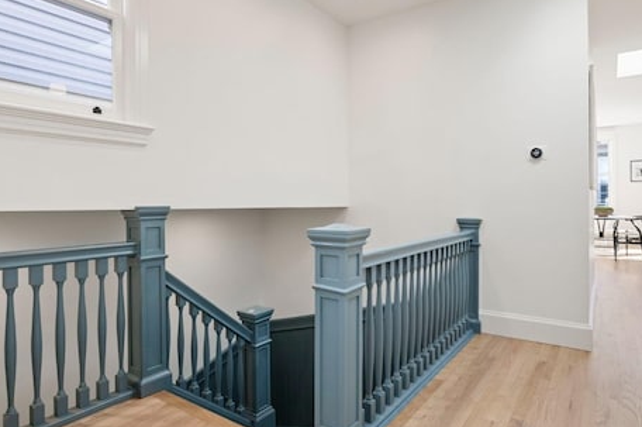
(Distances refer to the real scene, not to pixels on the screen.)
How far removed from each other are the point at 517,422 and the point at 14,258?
260 centimetres

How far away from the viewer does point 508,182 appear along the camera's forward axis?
347 centimetres

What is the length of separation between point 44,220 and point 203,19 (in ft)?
6.05

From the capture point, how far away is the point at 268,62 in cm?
358

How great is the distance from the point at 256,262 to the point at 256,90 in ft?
7.39

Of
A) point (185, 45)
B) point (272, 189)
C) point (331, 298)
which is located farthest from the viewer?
point (272, 189)

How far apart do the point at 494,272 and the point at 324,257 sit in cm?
232

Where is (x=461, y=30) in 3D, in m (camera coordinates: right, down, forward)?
(1.27, -1.66, 3.69)

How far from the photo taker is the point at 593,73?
5.59 meters

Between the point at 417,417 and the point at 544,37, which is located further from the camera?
the point at 544,37

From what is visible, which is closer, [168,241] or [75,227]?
[75,227]

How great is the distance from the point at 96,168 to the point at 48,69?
596 mm

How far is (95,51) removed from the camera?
255cm

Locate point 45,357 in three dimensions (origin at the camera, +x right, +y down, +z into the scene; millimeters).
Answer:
(-1979, 1030, 3085)

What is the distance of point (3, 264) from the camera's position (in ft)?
6.48

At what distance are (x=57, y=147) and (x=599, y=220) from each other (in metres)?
10.7

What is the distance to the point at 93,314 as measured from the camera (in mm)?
3344

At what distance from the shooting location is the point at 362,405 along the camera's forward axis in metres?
2.01

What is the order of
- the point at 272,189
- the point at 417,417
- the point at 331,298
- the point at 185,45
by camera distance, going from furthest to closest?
the point at 272,189 > the point at 185,45 > the point at 417,417 > the point at 331,298

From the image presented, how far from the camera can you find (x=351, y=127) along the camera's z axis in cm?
447

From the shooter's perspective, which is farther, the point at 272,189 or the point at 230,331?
the point at 272,189

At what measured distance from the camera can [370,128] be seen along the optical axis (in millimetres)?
4325

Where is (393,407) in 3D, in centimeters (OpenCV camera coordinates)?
(39, 103, 223)
